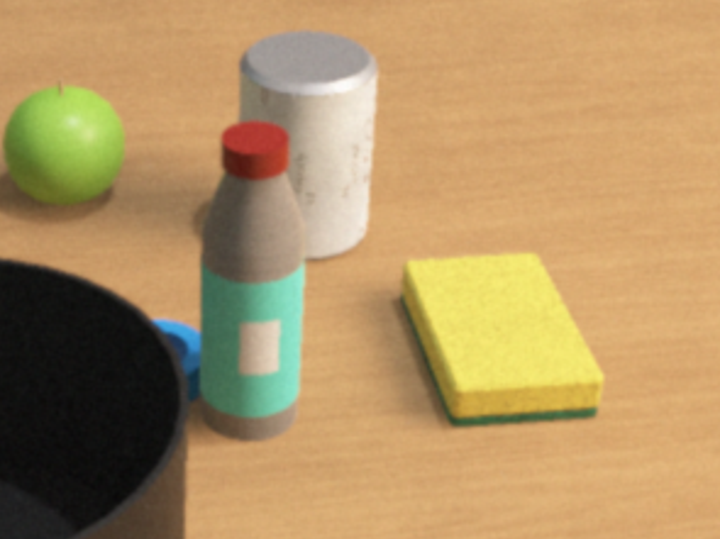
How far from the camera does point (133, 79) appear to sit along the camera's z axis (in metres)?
1.070

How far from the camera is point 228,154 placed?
689mm

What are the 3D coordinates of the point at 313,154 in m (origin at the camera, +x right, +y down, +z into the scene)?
(-0.025, -0.061, 0.851)

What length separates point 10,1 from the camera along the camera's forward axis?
1168 millimetres

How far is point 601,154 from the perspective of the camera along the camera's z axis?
1.013 meters

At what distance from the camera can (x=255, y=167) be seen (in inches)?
27.02

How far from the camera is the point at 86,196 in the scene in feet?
2.991

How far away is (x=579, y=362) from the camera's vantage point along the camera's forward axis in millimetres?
786

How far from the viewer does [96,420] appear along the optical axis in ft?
2.276

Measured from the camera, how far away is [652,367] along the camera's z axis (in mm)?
829
